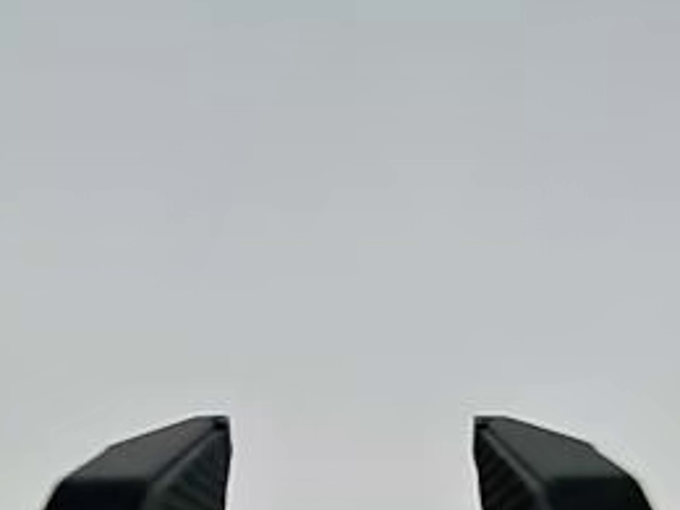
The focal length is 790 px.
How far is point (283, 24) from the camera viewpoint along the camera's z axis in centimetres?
62.7

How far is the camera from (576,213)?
61.5 centimetres

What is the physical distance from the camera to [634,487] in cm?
6.9

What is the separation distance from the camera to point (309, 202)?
24.90 inches

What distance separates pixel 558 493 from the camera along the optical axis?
0.226 feet

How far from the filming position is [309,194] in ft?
2.073

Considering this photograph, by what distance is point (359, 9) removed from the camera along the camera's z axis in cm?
62.2

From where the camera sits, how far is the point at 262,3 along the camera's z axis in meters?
0.628
